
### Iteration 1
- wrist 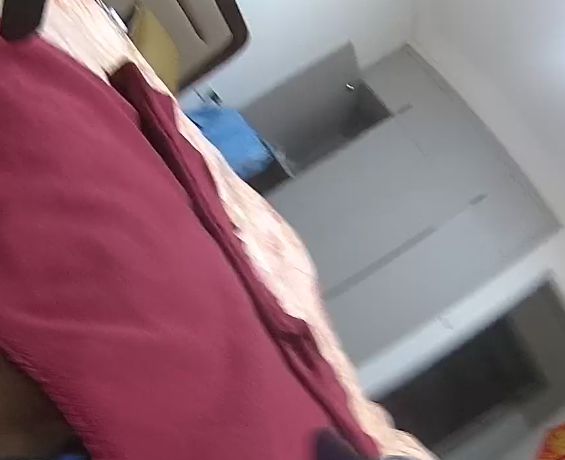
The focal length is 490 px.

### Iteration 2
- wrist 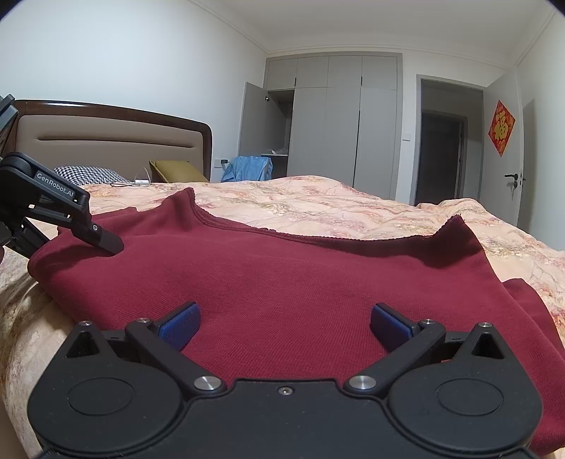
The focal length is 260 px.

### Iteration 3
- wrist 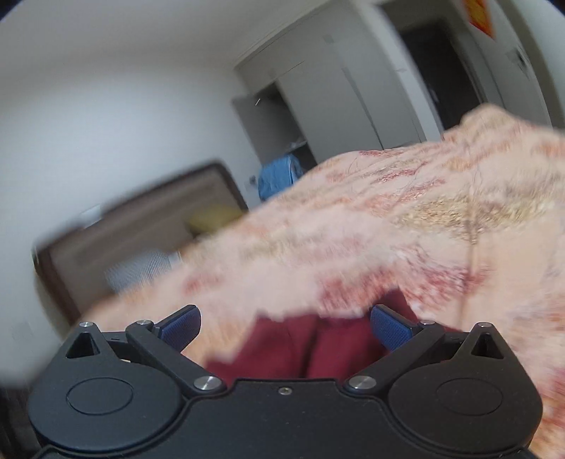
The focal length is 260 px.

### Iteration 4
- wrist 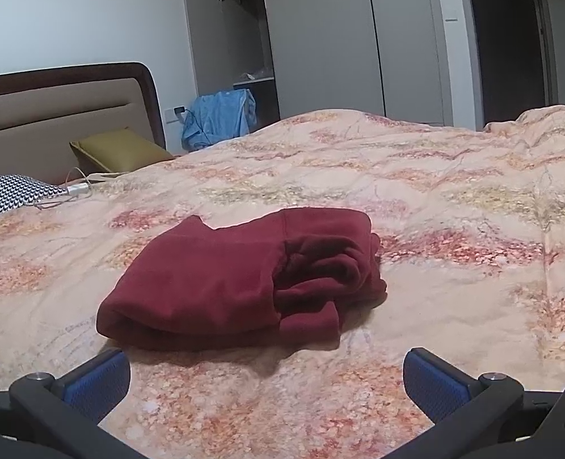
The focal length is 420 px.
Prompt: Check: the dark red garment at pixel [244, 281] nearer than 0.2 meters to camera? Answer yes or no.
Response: no

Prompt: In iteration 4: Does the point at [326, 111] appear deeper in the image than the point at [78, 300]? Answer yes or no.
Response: yes

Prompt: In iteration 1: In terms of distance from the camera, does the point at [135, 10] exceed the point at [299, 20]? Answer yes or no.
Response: no

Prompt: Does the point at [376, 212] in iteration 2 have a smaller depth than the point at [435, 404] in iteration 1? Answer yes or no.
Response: yes

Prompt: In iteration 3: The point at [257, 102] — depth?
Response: about 3.15 meters

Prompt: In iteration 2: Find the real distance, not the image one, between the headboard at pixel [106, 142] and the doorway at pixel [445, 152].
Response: about 4.53 meters

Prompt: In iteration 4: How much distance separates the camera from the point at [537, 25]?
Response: about 3.40 meters

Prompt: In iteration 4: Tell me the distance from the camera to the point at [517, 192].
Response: about 0.65 meters

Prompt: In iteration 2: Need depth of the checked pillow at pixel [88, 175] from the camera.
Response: about 1.01 meters

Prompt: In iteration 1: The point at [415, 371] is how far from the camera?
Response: about 2.99 meters

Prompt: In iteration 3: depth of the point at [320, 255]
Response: about 0.54 meters

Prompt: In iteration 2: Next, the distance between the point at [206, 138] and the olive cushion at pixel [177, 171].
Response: about 0.64 meters

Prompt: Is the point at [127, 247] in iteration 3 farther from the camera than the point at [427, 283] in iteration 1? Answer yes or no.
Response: no

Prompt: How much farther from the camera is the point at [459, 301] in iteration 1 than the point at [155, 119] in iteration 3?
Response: 0.91 meters

